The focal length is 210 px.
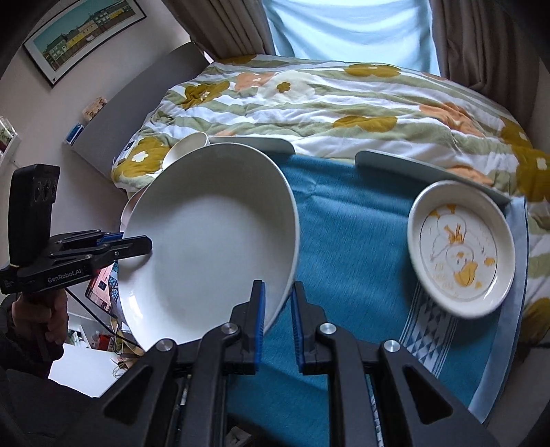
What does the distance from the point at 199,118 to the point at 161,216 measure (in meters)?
0.84

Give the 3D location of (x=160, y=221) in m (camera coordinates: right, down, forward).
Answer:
(-0.111, -0.012, 0.182)

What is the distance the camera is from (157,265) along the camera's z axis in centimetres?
17.2

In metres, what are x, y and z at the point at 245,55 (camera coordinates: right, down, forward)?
(-0.197, -1.188, 1.015)

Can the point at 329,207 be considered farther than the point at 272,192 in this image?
Yes

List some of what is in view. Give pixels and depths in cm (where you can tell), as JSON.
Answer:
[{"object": "small duck-patterned plate", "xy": [461, 248]}, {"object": "blue cloth", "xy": [347, 241], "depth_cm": 24.6}]

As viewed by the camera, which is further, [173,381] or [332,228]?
[332,228]

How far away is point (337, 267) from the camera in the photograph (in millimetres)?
236

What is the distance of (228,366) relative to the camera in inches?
2.51

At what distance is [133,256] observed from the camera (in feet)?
0.53

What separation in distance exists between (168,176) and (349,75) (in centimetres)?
92.0

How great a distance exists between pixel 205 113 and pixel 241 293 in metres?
0.95

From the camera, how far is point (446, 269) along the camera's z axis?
186mm

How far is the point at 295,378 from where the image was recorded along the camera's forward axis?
0.19 m

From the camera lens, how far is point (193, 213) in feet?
0.56

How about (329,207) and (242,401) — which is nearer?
(242,401)

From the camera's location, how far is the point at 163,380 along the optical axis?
0.05 metres

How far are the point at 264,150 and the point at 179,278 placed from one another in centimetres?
27.6
